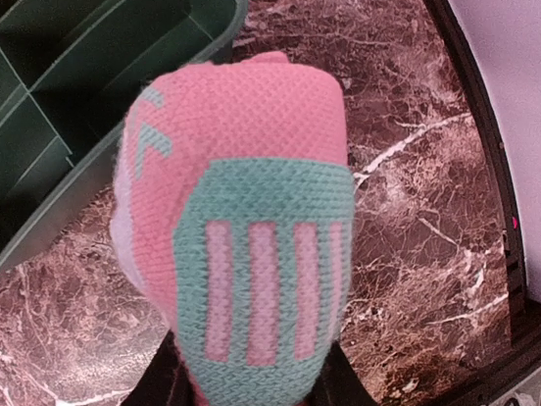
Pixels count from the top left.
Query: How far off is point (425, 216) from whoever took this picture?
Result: Depth: 0.240 meters.
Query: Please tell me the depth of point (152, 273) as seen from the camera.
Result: About 0.059 meters.
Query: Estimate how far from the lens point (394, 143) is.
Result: Close to 0.234 meters.
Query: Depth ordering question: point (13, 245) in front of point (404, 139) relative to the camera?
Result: yes
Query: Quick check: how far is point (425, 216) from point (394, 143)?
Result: My estimate is 0.061 meters.
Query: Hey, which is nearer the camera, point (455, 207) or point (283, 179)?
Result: Point (283, 179), by the look of it.
